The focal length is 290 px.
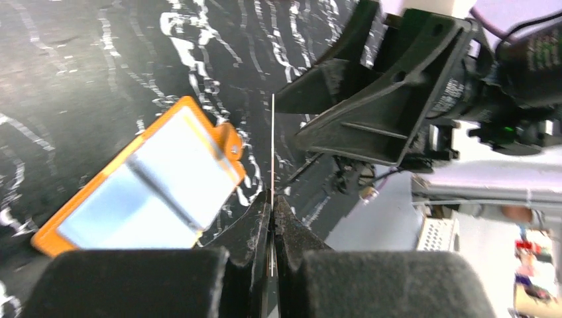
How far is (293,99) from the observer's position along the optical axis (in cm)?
24.7

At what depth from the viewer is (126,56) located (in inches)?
8.76

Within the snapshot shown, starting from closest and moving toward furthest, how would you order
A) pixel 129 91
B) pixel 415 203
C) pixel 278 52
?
pixel 129 91 → pixel 278 52 → pixel 415 203

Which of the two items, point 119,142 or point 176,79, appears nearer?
point 119,142

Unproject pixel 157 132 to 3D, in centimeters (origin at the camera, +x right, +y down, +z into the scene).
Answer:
(-9.8, -2.5, 23.6)

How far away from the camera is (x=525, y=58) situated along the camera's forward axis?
0.646ft

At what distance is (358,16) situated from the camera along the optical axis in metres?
0.23

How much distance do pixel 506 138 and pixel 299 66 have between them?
9.79 inches

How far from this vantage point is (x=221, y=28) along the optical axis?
0.29m

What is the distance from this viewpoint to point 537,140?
0.26 metres

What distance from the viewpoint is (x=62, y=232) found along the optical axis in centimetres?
18.1

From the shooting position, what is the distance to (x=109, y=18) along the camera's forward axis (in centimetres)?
21.4

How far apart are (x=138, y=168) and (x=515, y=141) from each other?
33.1cm

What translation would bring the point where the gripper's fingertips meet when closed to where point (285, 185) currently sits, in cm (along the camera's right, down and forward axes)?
(1.6, 1.3, 22.5)

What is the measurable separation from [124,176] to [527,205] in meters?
0.82

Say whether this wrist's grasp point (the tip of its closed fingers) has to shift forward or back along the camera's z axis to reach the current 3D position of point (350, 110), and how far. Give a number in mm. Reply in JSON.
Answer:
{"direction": "forward", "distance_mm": 46}

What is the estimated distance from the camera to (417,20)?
19.6 centimetres

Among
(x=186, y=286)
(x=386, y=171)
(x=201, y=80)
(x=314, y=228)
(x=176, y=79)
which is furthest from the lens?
(x=386, y=171)

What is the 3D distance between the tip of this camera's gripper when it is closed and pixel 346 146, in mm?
86

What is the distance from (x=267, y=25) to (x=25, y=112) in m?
0.26

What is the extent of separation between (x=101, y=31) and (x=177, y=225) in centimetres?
16.2

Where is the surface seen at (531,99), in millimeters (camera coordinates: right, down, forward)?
(189, -46, 208)

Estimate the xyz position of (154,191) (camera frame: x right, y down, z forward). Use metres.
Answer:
(-0.099, 0.024, 0.233)

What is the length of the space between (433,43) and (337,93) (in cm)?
9.4

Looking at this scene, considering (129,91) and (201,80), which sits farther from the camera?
(201,80)

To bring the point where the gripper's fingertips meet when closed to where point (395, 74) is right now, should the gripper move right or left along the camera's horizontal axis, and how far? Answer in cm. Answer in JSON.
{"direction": "right", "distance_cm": 8.0}

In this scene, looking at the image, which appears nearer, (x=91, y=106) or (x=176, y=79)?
(x=91, y=106)
